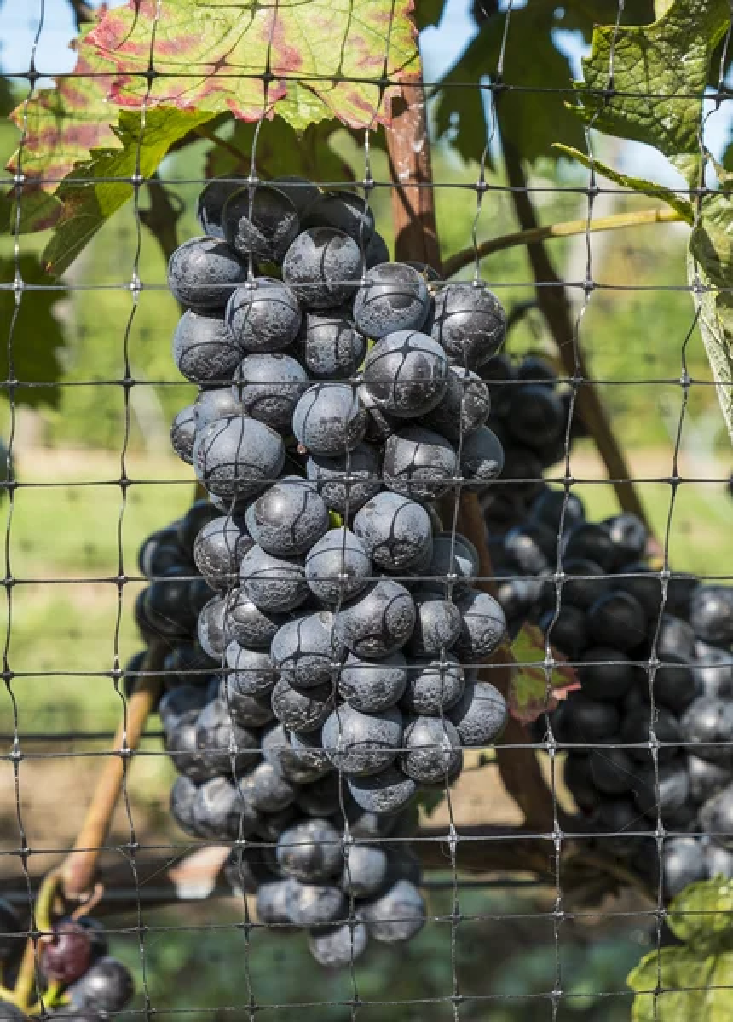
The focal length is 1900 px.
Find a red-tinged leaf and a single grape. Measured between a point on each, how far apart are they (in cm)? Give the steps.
Red-tinged leaf: pixel (537, 677), depth ~ 44.1 cm
Single grape: pixel (237, 457), depth ~ 38.0 cm
Difference in the image plane ~ 8.2 cm
Depth difference = 44.1 - 38.0 = 6.1 cm
Straight-line distance = sqrt(difference in the image plane**2 + depth difference**2) = sqrt(8.2**2 + 6.1**2) = 10.2 cm
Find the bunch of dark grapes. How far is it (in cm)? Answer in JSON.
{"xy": [324, 554], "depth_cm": 38.3}
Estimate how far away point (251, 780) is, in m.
0.434
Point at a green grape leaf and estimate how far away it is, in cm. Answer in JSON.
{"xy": [113, 177], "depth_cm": 40.5}
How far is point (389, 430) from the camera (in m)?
0.387
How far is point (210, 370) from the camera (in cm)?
39.2
